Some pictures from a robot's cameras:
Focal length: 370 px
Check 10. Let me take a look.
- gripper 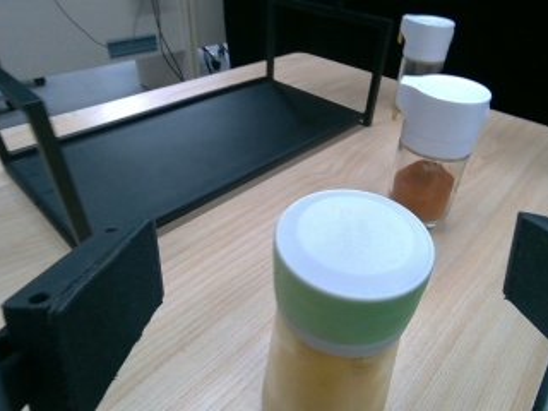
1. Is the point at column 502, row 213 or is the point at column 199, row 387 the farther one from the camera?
the point at column 502, row 213
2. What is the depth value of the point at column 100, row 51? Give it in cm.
152.7 centimetres
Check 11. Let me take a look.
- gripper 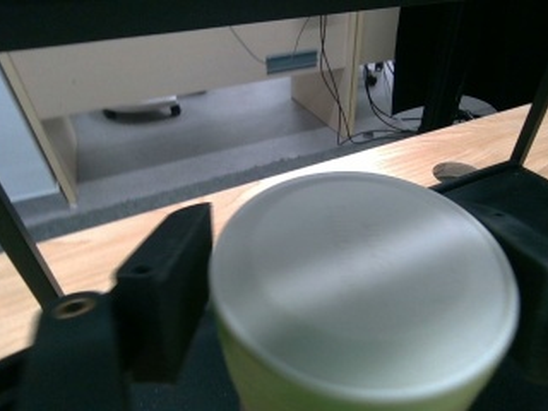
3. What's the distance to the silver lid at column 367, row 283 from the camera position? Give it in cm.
6.7 centimetres
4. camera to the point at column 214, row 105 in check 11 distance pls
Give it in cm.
220.5 centimetres
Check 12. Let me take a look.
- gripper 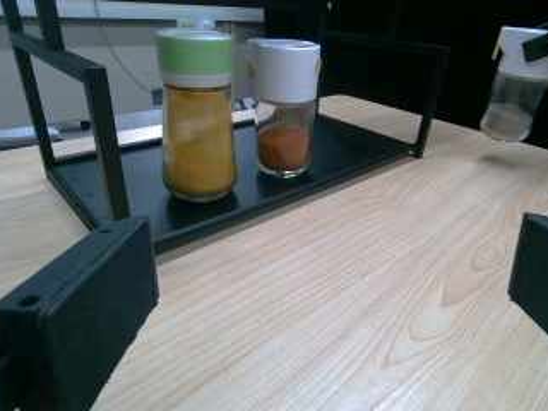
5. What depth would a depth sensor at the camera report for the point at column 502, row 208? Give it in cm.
40.3 centimetres
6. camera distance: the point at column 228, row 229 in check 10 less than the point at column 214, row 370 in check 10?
no
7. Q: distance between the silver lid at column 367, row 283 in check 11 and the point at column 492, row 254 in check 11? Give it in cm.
2.8 centimetres
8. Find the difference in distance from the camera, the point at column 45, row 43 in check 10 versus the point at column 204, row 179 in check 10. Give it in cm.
94.6 centimetres
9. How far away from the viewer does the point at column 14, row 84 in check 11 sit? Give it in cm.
117.4 centimetres
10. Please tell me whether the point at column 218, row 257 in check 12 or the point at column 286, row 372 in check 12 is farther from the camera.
the point at column 218, row 257 in check 12
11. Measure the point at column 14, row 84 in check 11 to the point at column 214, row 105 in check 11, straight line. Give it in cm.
114.8 centimetres
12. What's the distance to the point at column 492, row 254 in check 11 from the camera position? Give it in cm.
7.2 centimetres
